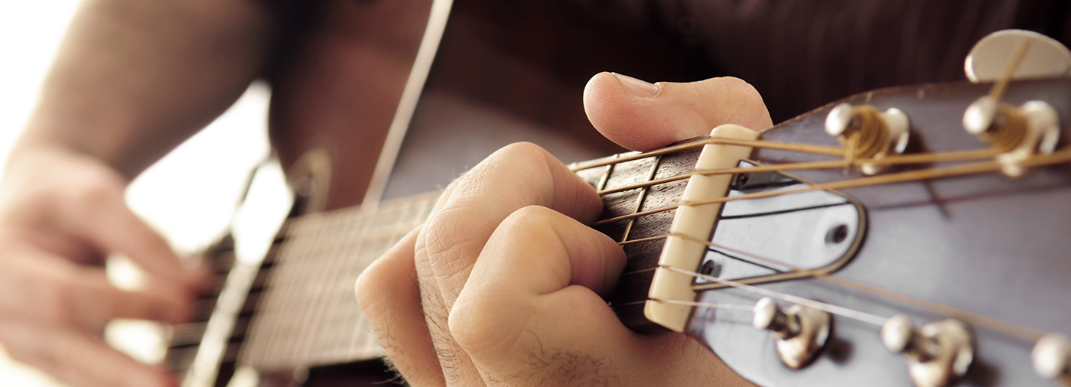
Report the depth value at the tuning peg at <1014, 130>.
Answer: Around 22.5 centimeters
